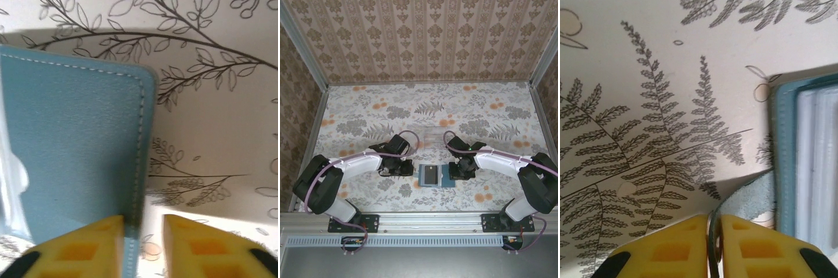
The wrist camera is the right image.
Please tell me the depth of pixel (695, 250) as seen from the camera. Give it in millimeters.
65 millimetres.
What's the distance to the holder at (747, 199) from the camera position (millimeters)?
111 millimetres.
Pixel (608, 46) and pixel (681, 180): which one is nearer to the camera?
Pixel (608, 46).
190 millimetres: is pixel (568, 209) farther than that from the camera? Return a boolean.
False
